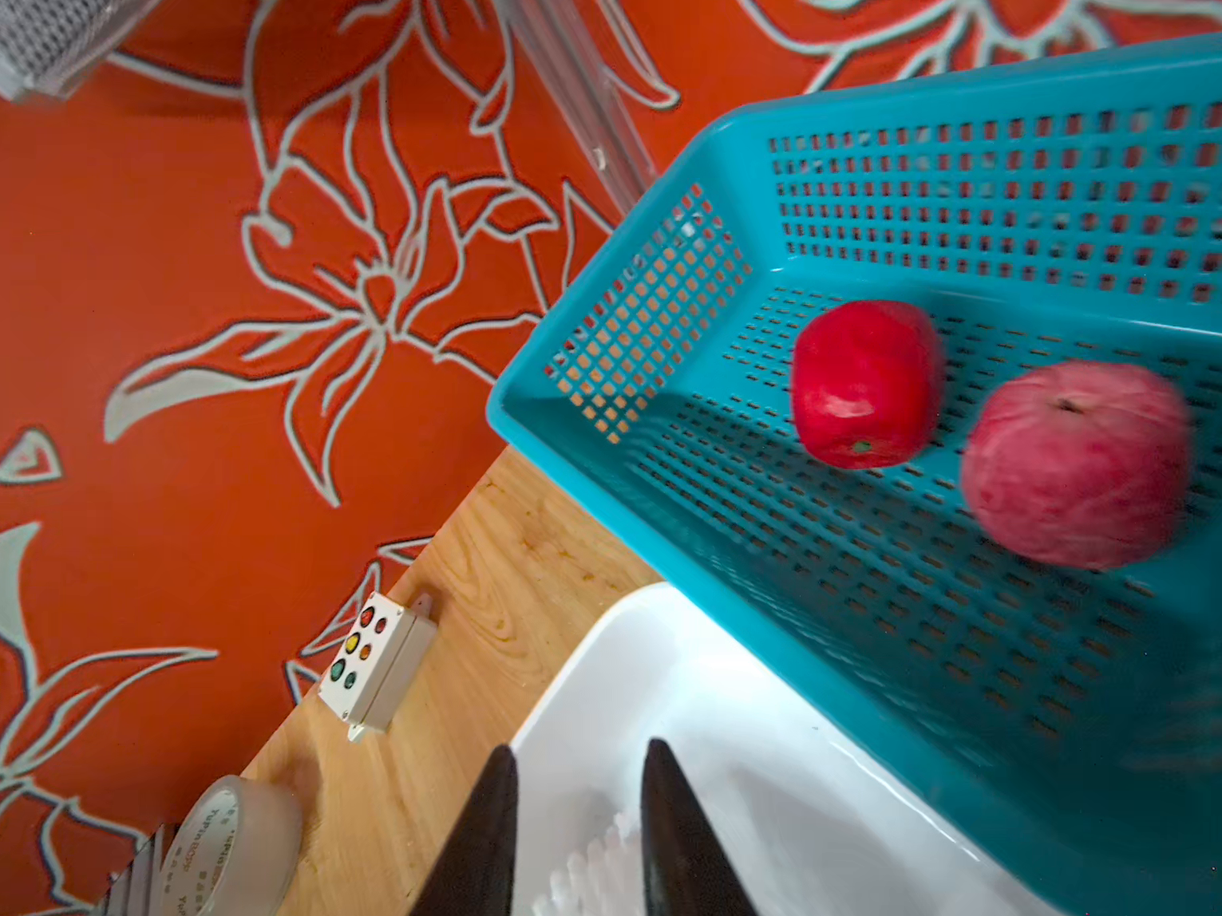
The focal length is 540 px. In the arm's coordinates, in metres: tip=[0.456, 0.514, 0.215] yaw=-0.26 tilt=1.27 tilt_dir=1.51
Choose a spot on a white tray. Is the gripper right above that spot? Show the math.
White tray: pixel (856, 868)
Going straight down, the gripper lands at: (845, 900)
Offset right in the image ≈ 0.008 m
Offset up in the image ≈ 0.009 m
Image right, in the arm's axes = (cos(yaw), sin(yaw)) = (cos(-0.26), sin(-0.26)) = (0.966, -0.257)
Image up, in the arm's axes = (-sin(yaw), cos(yaw)) = (0.257, 0.966)
Move = offset right * image right + offset up * image up = 0.008 * (0.966, -0.257) + 0.009 * (0.257, 0.966) = (0.010, 0.007) m
Target = tip + move = (0.456, 0.514) + (0.010, 0.007) = (0.466, 0.521) m
Length of the move = sqrt(0.010^2 + 0.007^2) = 0.012 m
Lined up (within 0.02 m)? 0.012 < 0.02, so yes
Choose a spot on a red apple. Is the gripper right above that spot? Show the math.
Red apple: pixel (1073, 472)
Going straight down, the gripper lands at: (845, 900)
Offset right in the image ≈ 0.123 m
Offset up in the image ≈ 0.097 m
Image right, in the arm's axes = (cos(yaw), sin(yaw)) = (cos(-0.26), sin(-0.26)) = (0.966, -0.257)
Image up, in the arm's axes = (-sin(yaw), cos(yaw)) = (0.257, 0.966)
Move = offset right * image right + offset up * image up = 0.123 * (0.966, -0.257) + 0.097 * (0.257, 0.966) = (0.144, 0.062) m
Target = tip + move = (0.456, 0.514) + (0.144, 0.062) = (0.600, 0.576) m
Length of the move = sqrt(0.144^2 + 0.062^2) = 0.157 m
Lined up (within 0.02 m)? 0.157 >= 0.02, so no
